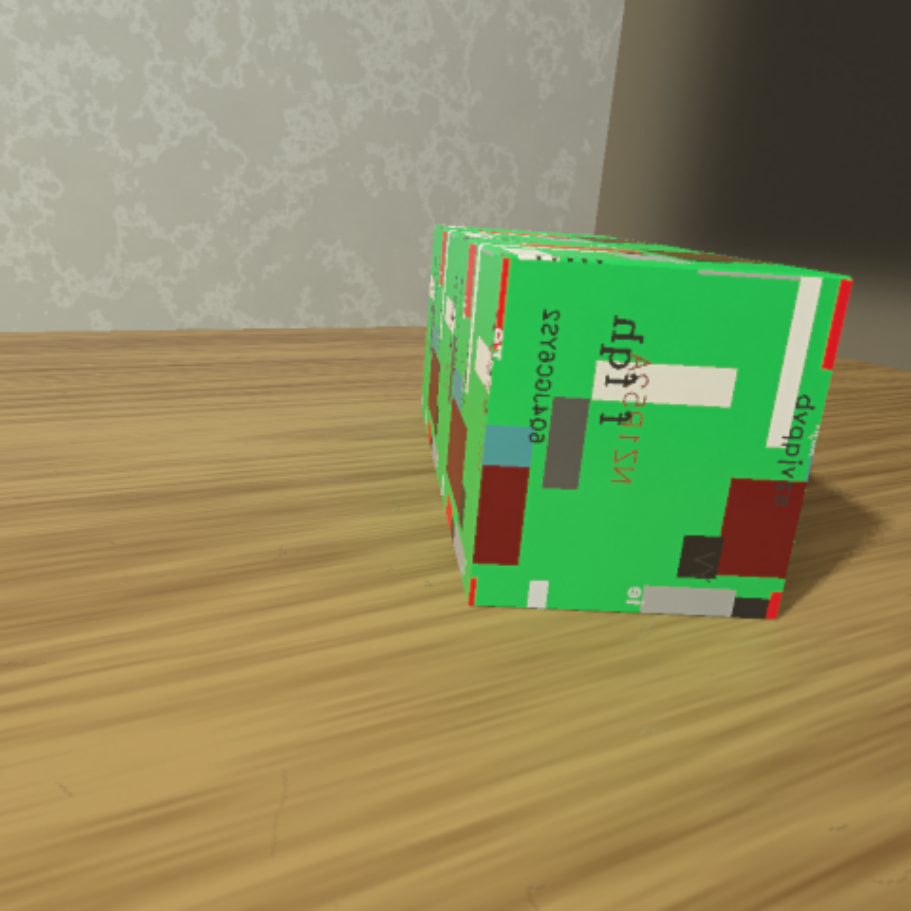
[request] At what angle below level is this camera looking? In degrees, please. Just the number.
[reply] 17
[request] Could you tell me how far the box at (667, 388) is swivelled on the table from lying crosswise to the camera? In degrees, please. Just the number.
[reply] 84
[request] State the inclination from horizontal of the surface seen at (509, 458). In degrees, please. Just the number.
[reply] 90
